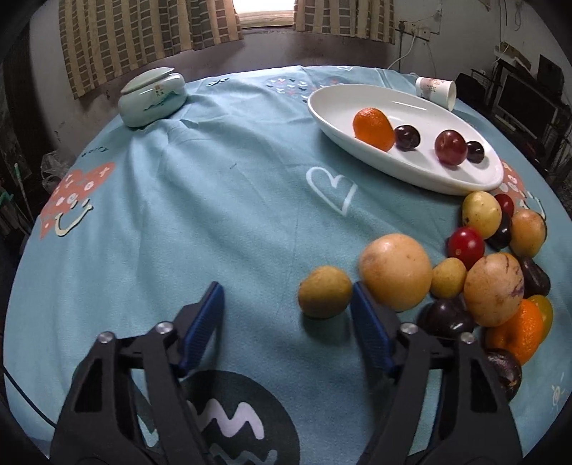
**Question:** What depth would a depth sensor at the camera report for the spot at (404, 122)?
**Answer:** Close to 256 millimeters.

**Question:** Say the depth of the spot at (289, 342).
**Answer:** Close to 104 millimeters.

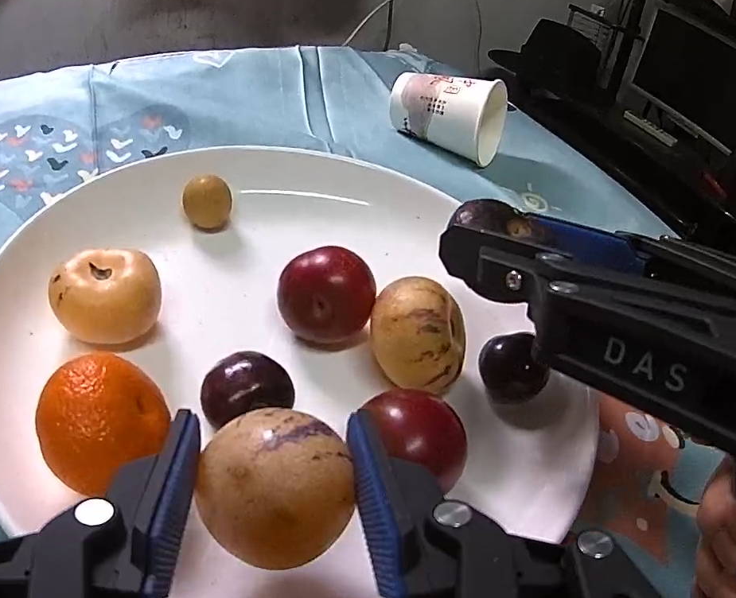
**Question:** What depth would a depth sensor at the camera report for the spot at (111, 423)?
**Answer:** Close to 117 millimeters.

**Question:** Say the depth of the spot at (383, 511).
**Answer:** Close to 81 millimeters.

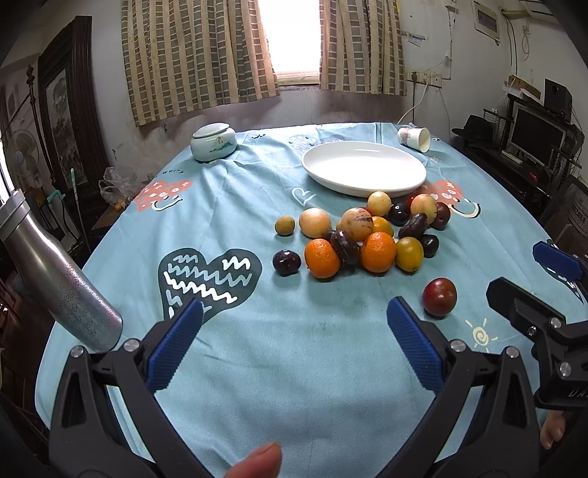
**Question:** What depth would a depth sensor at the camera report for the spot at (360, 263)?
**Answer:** Close to 265 millimeters.

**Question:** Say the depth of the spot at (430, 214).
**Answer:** Close to 276 millimeters.

